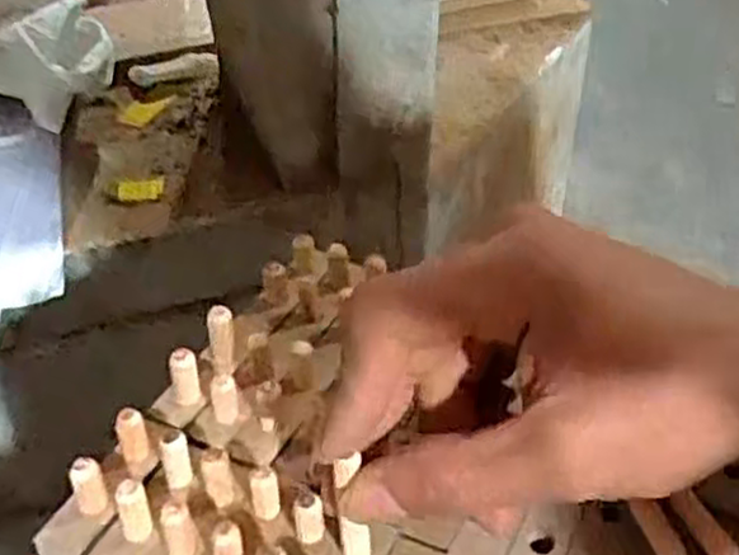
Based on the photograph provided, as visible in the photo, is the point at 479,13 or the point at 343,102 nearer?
the point at 343,102

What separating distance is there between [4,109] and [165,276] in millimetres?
183

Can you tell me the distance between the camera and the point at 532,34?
87.9 centimetres

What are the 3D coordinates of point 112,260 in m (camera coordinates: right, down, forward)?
(-0.167, -0.013, 0.623)

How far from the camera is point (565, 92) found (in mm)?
942

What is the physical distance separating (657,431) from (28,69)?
1.798 ft

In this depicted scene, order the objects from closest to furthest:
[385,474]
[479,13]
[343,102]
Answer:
[385,474] < [343,102] < [479,13]

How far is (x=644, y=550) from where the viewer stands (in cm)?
27.6

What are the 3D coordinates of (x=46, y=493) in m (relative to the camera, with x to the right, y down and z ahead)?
(-0.243, 0.160, 0.739)

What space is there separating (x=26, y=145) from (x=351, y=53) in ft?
0.826

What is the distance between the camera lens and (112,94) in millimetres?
740

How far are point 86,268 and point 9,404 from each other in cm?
14.0

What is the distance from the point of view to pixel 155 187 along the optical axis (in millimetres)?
657

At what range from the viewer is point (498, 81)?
0.816 m

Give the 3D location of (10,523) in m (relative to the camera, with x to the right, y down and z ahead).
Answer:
(-0.272, 0.184, 0.750)

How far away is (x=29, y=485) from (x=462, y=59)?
1.636ft

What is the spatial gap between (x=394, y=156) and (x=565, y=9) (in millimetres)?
385

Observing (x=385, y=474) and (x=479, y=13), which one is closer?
(x=385, y=474)

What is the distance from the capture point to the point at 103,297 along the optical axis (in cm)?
64.7

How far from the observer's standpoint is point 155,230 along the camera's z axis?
0.628 meters

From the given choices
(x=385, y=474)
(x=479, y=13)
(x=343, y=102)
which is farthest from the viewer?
(x=479, y=13)

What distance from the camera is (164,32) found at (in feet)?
2.807
